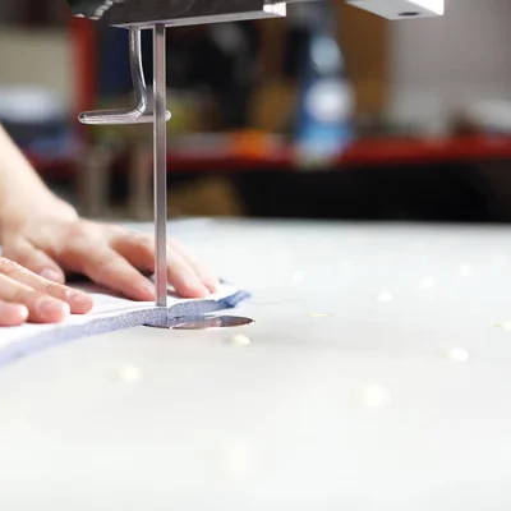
From the image, the width of the vertical metal post @ column 160, row 165 is estimated at 0.6 cm.
The longest measurement of the vertical metal post @ column 160, row 165 is around 16.2 cm.
A grasp on the chrome machine part @ column 139, row 92 requires a jaw opening of about 5.7 cm.
In camera coordinates, the vertical metal post @ column 160, row 165 has a depth of 81.2 cm.
